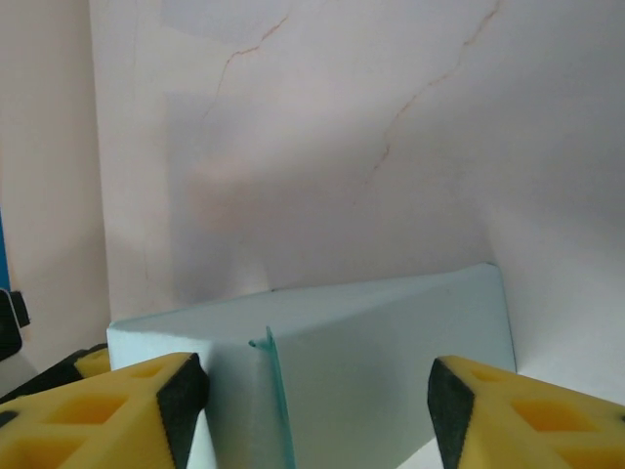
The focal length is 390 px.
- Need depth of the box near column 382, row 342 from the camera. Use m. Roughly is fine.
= 0.10
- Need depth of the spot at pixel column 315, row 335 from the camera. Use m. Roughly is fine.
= 0.09
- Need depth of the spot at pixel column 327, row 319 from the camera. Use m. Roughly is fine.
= 0.09
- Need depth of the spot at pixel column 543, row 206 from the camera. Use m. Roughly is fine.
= 0.13
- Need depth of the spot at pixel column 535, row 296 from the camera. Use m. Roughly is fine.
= 0.13
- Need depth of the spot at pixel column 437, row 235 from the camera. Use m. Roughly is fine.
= 0.16
